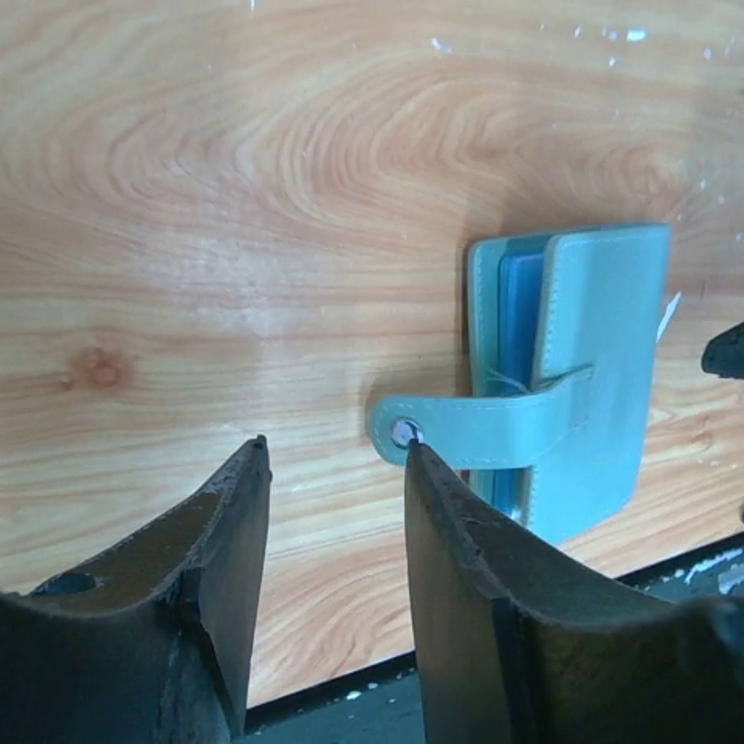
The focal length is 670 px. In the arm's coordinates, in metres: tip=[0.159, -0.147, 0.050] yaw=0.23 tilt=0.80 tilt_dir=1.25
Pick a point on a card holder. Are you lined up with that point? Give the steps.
Card holder: pixel (543, 434)
Where the gripper would land, going straight down: (265, 408)
Error right in the picture ≈ 0.072 m
Error up in the picture ≈ -0.009 m
Picture right, in the arm's axes = (cos(yaw), sin(yaw)) = (cos(0.23), sin(0.23)) = (0.974, 0.228)
Picture up, in the arm's axes = (-sin(yaw), cos(yaw)) = (-0.228, 0.974)
Move = error right × picture right + error up × picture up = 0.072 × (0.974, 0.228) + (-0.009) × (-0.228, 0.974) = (0.072, 0.008) m
New position = tip + move = (0.159, -0.147) + (0.072, 0.008) = (0.231, -0.139) m
Distance to move = √(0.072² + 0.008²) = 0.072 m
Lined up (within 0.02 m)? 0.072 ≥ 0.02, so no
